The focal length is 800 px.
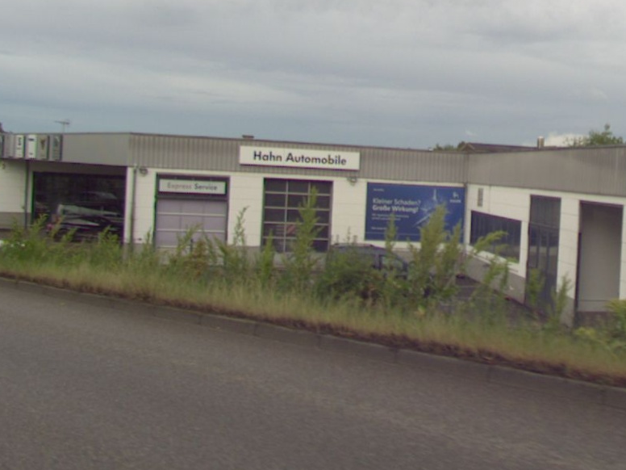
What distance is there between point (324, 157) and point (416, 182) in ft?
14.3

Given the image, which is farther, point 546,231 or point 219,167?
point 219,167

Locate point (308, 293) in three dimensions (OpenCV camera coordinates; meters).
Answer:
(-0.02, 0.67, 9.74)

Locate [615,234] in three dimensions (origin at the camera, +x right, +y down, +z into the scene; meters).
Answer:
(9.59, 0.02, 24.56)

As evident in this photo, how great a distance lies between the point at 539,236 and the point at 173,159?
16.5 metres

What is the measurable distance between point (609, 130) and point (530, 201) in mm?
34619

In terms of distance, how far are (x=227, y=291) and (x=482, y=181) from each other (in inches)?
1028

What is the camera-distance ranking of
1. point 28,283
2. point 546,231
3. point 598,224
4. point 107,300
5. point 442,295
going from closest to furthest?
point 442,295 < point 107,300 < point 28,283 < point 598,224 < point 546,231

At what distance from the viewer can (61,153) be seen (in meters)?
42.2

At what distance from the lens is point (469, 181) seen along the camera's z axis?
36.1 metres

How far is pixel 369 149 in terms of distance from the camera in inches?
1427

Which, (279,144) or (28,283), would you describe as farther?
(279,144)

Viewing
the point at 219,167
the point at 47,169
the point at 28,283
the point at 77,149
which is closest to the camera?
the point at 28,283

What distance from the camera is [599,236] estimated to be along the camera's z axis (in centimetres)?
2457

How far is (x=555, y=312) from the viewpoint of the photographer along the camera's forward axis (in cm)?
2542

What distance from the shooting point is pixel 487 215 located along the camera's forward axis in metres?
33.5

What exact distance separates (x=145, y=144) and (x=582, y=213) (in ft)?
64.0

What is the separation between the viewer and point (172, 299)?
999cm

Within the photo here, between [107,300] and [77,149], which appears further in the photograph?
[77,149]

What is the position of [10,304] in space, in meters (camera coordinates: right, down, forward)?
(-3.94, 0.87, 11.57)

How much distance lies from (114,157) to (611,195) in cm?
2290

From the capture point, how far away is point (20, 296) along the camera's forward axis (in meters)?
12.4

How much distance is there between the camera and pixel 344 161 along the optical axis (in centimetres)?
3613
